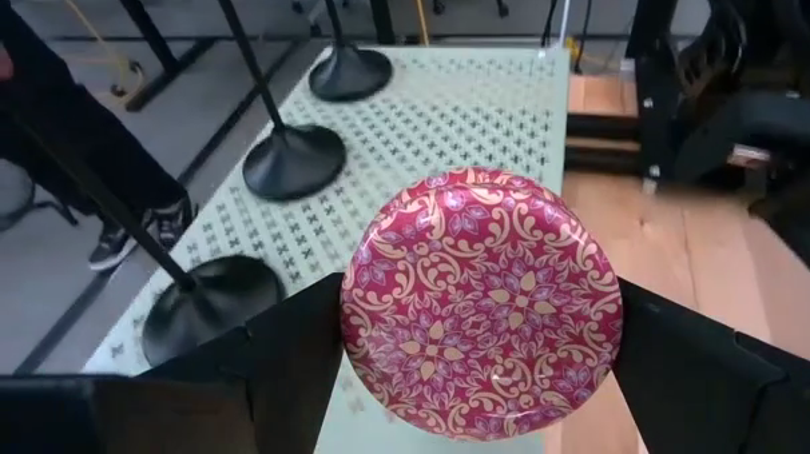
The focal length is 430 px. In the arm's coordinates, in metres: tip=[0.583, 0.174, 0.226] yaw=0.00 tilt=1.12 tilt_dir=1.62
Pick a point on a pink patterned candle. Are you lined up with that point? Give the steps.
Pink patterned candle: at (483, 301)
Spot straight below the gripper: (471, 293)
Offset right in the image ≈ 0.002 m
Offset up in the image ≈ -0.013 m
Image right, in the arm's axes = (cos(yaw), sin(yaw)) = (cos(0.00), sin(0.00)) = (1.000, 0.000)
Image up, in the arm's axes = (-sin(yaw), cos(yaw)) = (0.000, 1.000)
Move = offset right × image right + offset up × image up = 0.002 × (1.000, 0.000) + (-0.013) × (0.000, 1.000) = (0.002, -0.013) m
New position = tip + move = (0.583, 0.174) + (0.002, -0.013) = (0.585, 0.161) m
Distance to move = √(0.002² + (-0.013)²) = 0.013 m
Lined up (within 0.02 m)? 0.013 < 0.02, so yes
